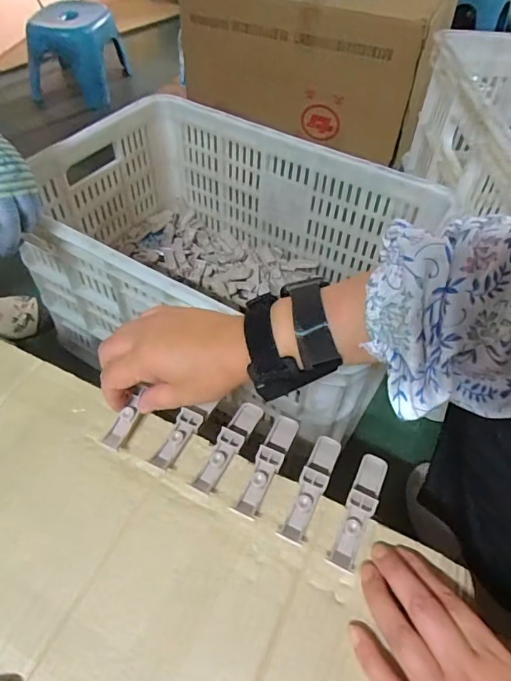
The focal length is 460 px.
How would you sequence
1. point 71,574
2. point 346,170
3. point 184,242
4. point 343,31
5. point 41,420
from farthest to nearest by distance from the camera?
1. point 343,31
2. point 184,242
3. point 346,170
4. point 41,420
5. point 71,574

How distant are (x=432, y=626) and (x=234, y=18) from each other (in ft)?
4.07

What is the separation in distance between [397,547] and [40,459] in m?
0.28

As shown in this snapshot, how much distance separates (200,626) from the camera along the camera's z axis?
0.30 meters

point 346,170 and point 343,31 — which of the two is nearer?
point 346,170

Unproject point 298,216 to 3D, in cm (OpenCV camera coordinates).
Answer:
(7.2, -20.6, 76.2)

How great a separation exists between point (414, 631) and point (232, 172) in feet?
2.29

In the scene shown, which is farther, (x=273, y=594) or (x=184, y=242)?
(x=184, y=242)

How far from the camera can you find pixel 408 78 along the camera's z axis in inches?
41.75

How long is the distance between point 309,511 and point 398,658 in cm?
10.3

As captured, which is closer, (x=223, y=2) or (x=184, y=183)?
(x=184, y=183)

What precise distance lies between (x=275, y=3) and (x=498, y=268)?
1.07m

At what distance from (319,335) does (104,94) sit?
1468mm

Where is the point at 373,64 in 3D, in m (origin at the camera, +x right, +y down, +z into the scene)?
(0.269, -0.628, 1.043)

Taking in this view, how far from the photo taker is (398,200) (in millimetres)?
648

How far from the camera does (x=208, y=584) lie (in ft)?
1.03

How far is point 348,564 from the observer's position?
1.066 ft

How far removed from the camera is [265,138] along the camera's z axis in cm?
70.4

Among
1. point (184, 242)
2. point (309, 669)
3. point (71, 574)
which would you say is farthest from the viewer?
point (184, 242)

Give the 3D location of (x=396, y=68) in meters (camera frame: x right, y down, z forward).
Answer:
(0.322, -0.619, 1.044)

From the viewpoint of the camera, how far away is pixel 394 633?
280mm

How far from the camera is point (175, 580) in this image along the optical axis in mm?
316

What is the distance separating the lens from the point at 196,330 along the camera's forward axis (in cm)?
33.7
